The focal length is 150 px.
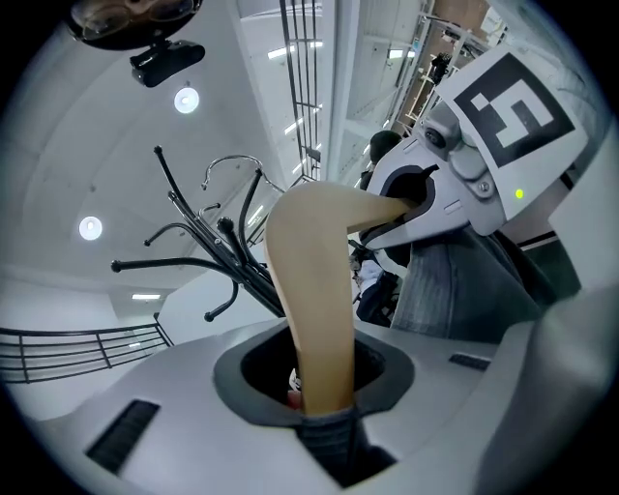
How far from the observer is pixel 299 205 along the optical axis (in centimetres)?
9.5

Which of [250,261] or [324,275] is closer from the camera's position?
[324,275]

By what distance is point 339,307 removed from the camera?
0.261 ft

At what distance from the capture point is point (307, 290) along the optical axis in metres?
0.08

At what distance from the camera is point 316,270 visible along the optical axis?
0.09 meters

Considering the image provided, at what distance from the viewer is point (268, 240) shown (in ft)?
0.28

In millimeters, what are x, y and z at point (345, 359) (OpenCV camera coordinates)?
(22, 69, 76)

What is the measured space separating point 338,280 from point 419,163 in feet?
0.42

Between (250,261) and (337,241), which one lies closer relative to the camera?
(337,241)

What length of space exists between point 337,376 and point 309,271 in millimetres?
71

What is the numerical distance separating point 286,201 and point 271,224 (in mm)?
19

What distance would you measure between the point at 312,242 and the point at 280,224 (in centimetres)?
2.3

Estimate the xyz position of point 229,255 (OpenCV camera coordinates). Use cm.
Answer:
(-16.4, 1.7, 27.5)

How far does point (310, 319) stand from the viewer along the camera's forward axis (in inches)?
3.06

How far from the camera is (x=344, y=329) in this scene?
3.09 inches

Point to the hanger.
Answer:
(310,289)

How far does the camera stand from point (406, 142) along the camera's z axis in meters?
0.11
